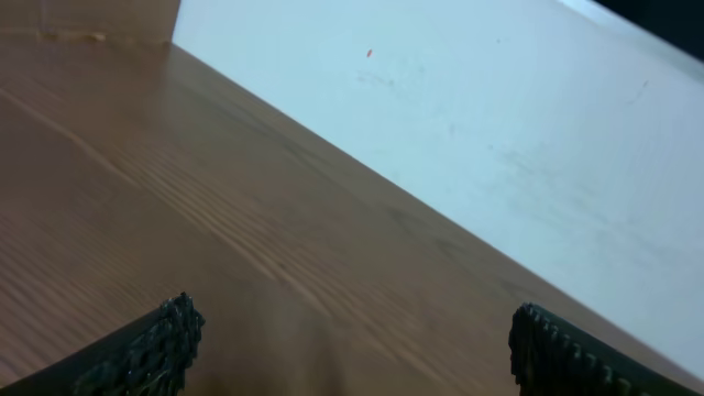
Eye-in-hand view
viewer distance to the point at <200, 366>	23.9 centimetres
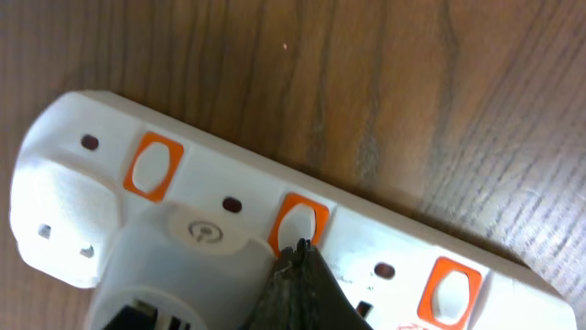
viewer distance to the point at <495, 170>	10.9 centimetres
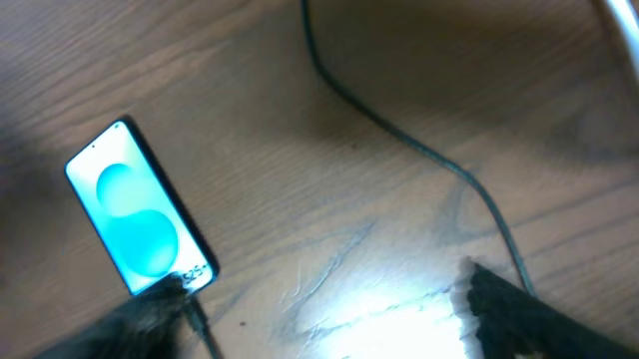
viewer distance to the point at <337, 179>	24.3 centimetres
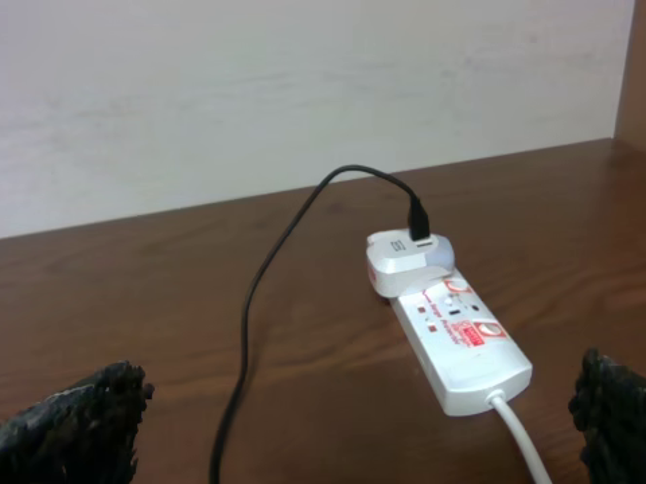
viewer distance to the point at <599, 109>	63.3 centimetres
